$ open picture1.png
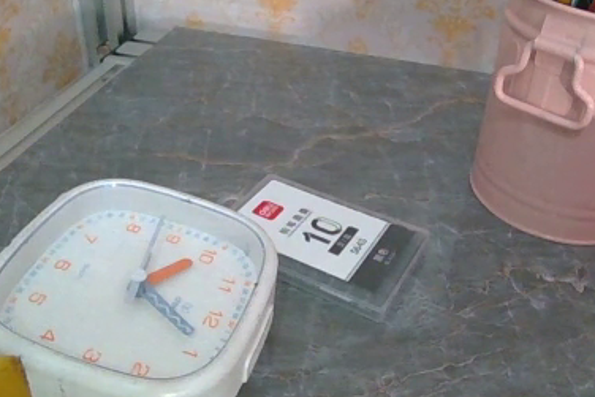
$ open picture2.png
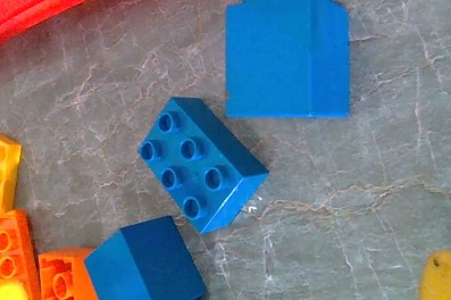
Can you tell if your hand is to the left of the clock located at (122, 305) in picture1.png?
No

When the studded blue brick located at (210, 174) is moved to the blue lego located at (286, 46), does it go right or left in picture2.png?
Right

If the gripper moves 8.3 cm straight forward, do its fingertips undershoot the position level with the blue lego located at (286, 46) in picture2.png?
No

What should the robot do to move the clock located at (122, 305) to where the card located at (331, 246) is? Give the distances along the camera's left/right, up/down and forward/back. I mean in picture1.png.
7.2 cm to the right; 1.1 cm up; 6.6 cm forward

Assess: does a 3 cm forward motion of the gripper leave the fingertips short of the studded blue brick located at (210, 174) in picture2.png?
Yes

